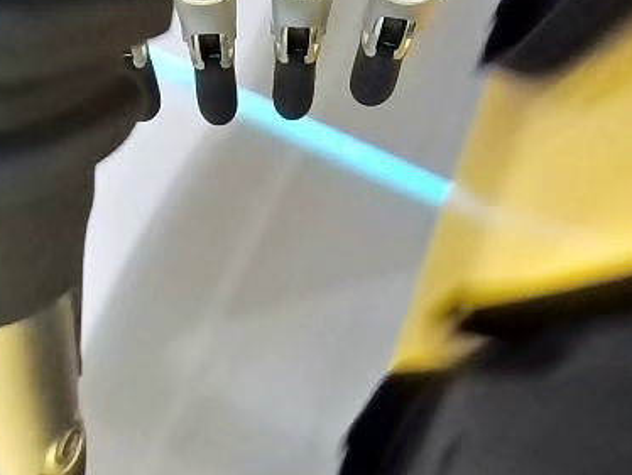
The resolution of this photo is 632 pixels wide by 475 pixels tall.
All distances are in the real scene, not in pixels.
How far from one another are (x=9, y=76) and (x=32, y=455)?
0.07 m

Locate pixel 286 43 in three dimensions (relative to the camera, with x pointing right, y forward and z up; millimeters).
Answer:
(-11, 191, 71)

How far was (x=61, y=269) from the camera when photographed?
0.276ft

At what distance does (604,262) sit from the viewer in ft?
0.75

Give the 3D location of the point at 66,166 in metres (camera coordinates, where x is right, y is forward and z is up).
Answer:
(-0.035, 0.072, 0.010)

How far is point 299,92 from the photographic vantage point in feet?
0.71

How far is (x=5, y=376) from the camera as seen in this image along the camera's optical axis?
0.09 m

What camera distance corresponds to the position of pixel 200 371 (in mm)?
544

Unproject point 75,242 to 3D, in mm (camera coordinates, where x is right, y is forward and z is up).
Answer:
(-39, 84, -1)

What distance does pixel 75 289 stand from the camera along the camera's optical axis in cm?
9.1

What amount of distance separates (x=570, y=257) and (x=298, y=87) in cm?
14.3

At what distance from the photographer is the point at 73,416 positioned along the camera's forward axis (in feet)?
0.34

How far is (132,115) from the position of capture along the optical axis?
3.07 inches

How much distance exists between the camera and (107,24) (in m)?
0.07

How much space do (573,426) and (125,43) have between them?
20.2 centimetres
